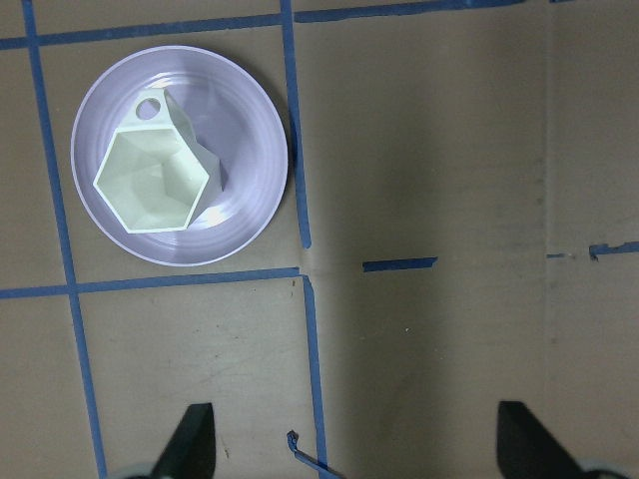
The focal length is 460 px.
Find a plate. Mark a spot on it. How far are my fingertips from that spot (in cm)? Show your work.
Where the fingertips would meet: at (357, 406), depth ≈ 16.0 cm
Plate: at (232, 112), depth ≈ 44.0 cm
Forward = object depth − fingertip depth = 44.0 − 16.0 = 28.0 cm
Right of the fingertips ≈ -9.9 cm
Down from the fingertips ≈ -17.9 cm
Distance = √(forward² + right² + down²) = √(28.0² + (-9.9)² + (-17.9)²) = 34.7 cm
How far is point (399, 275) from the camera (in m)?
0.467
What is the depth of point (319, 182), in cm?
45.3
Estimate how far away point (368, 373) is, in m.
0.483
